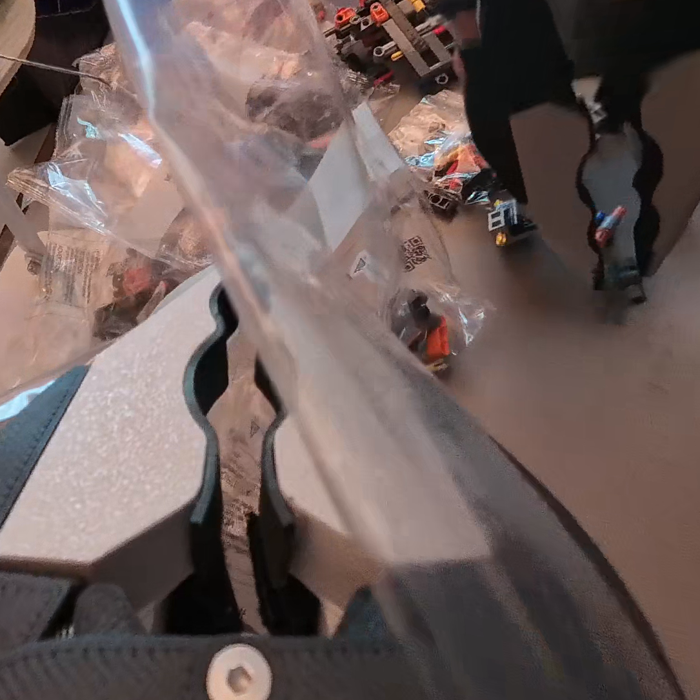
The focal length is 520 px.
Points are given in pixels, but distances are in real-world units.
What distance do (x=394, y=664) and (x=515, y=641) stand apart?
0.051ft

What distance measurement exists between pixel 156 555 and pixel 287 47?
0.344ft

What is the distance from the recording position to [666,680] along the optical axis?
0.208 feet

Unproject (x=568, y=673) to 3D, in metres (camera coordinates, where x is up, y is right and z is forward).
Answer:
(-0.033, 0.021, 0.061)

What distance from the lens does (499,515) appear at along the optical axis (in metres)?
0.076

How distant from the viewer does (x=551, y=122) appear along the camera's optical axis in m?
0.210

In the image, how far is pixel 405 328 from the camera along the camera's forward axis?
27.2 centimetres

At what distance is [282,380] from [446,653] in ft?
0.165

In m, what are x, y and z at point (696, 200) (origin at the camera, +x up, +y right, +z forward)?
(0.060, 0.130, 0.233)

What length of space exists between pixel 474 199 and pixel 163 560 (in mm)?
292

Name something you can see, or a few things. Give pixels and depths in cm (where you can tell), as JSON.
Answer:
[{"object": "table", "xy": [630, 471], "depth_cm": 25.3}, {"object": "clear plastic bag", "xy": [228, 49]}]

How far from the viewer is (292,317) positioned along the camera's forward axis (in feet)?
0.344

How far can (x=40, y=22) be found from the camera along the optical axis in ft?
1.366

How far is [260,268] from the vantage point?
8.5cm

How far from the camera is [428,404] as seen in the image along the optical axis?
9.2 cm
